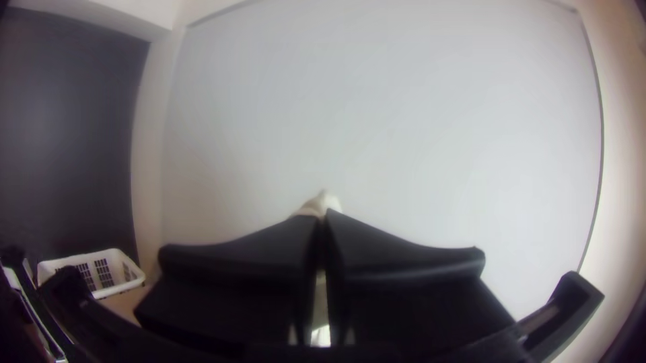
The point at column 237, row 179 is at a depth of 77 centimeters.
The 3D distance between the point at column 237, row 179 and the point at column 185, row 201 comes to 38 centimeters.
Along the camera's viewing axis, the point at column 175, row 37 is 103 centimeters out.
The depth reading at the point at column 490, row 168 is 48 centimeters.
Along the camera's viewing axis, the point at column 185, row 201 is 90 centimeters out.
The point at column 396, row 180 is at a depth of 57 centimeters.
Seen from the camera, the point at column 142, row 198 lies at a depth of 113 centimeters.
